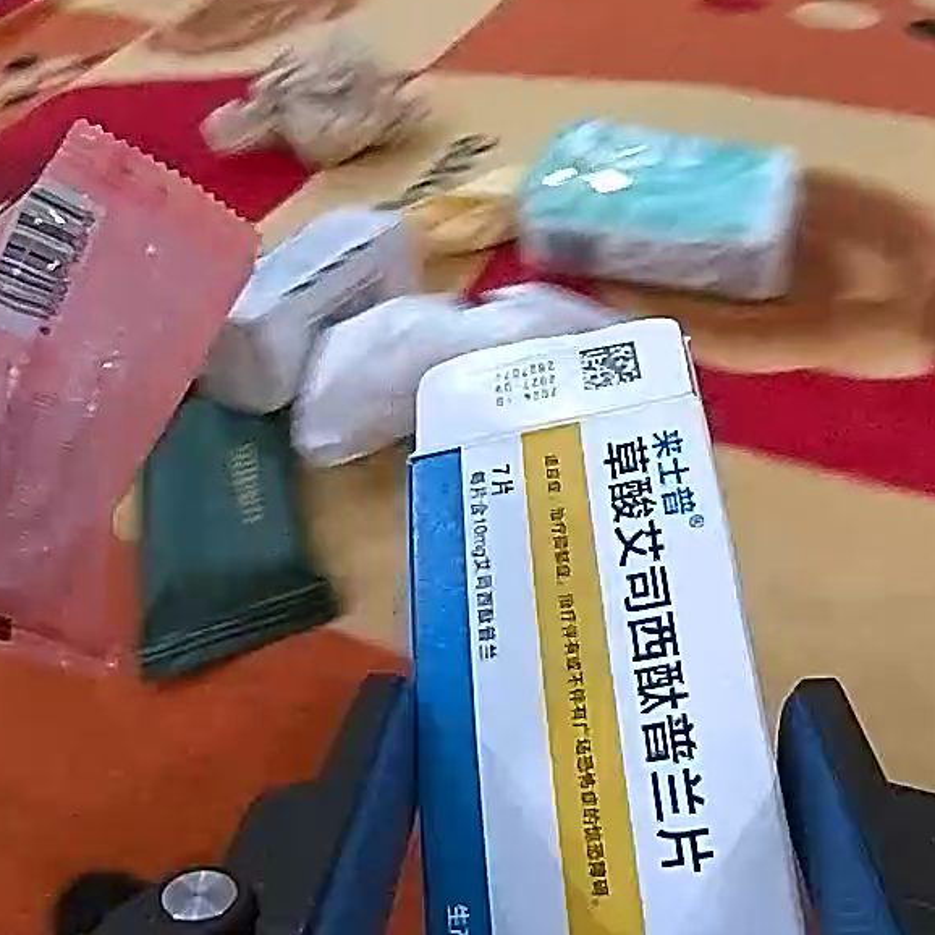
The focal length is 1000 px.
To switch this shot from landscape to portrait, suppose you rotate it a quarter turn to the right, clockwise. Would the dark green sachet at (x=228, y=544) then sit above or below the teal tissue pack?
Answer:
above
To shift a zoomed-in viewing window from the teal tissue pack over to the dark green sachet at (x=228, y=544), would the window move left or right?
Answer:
left
